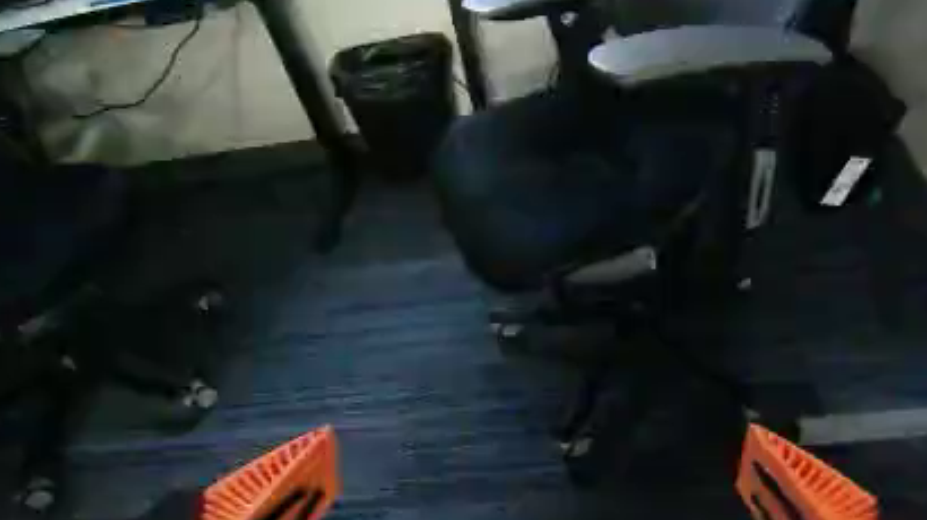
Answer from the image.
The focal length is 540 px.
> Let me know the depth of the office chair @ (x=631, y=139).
0.86 m.
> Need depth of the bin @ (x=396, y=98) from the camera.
1.69 m.
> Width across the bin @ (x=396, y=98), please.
0.33 m.
